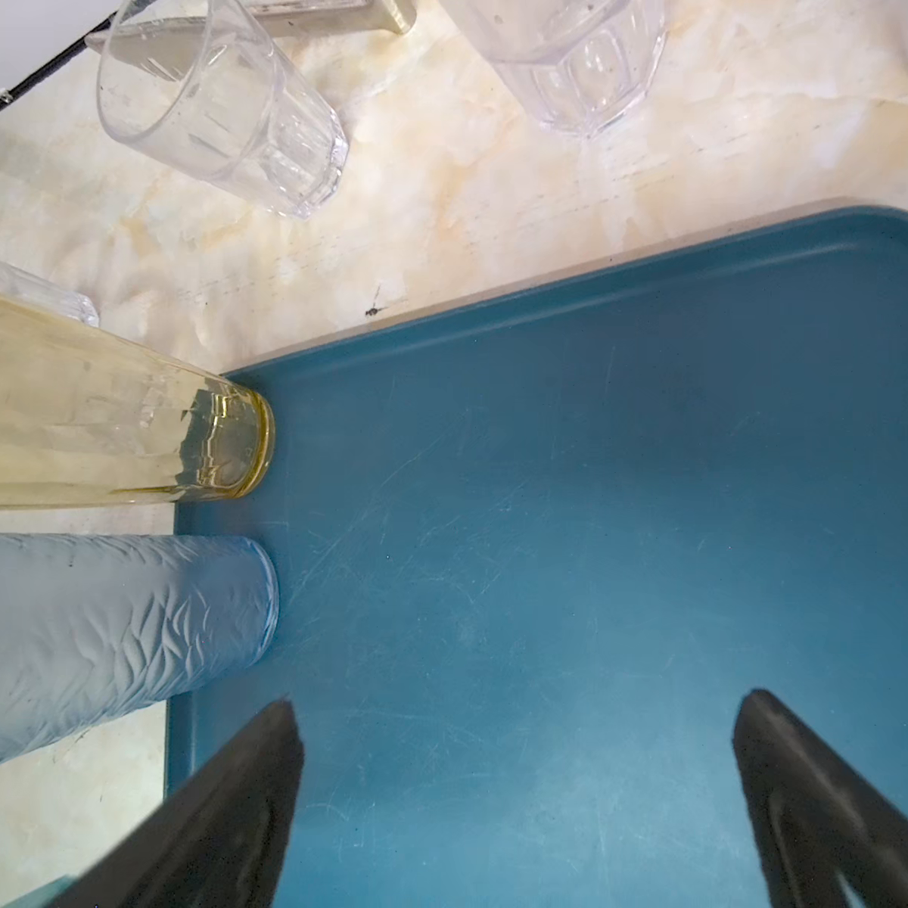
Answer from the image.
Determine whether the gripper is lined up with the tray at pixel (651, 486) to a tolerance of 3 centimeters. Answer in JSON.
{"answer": false}
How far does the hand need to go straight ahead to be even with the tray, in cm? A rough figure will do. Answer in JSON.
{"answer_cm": 11}
